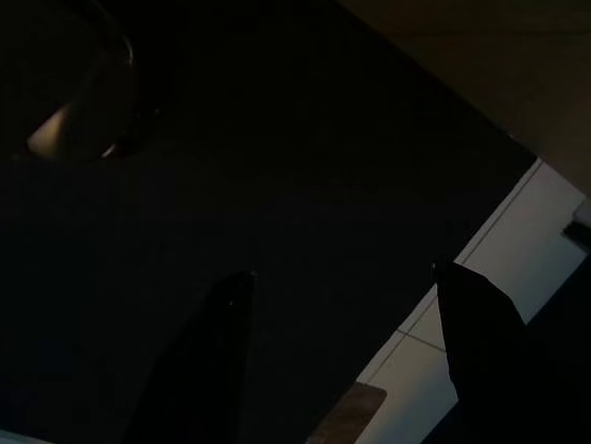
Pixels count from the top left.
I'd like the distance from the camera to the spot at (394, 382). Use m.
I'd say 0.936 m.
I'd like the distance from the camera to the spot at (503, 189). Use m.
I'd say 0.686 m.
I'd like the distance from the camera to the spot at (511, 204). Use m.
I'd say 0.720 m.
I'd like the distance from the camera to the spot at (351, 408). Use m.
I'd say 0.959 m.
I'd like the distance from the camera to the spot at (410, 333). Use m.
I'd say 0.822 m.
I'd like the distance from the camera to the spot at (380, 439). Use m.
I'd say 1.025 m.
